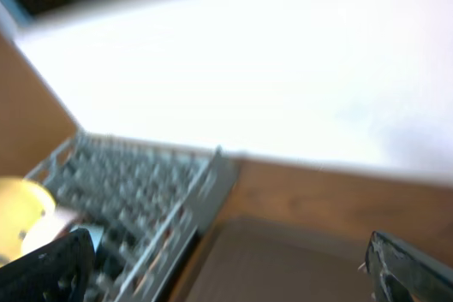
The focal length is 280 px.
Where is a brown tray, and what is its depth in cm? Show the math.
Pixel: (271, 264)
Edges: (197, 263), (360, 263)
Apparent span = 360 - 197 = 163 px
True span ≈ 26.2 cm
Distance = focal length × true span / apparent span = 280 × 26.2 / 163 = 45.0 cm
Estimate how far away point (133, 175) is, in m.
0.691
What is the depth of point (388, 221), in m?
0.440
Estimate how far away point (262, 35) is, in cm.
43.4
